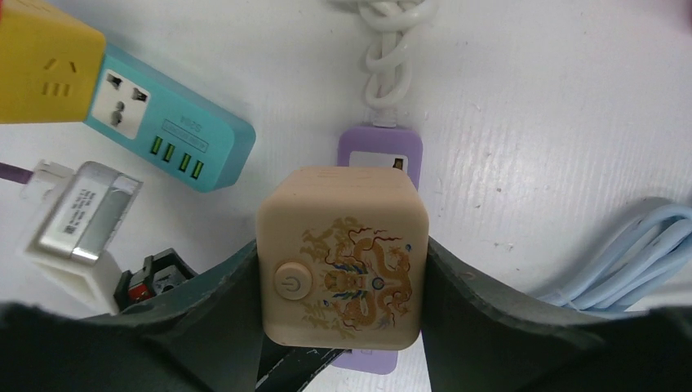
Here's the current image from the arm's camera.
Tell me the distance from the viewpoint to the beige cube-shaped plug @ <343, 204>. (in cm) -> 11.3 centimetres
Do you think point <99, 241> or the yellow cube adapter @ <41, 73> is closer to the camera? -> Point <99, 241>
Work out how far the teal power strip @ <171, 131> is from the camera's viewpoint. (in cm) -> 22.4 centimetres
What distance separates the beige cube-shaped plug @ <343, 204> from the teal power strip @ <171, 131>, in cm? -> 16.1 centimetres
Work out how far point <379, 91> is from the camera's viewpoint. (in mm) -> 228 millimetres
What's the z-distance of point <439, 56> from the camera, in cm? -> 21.8 centimetres
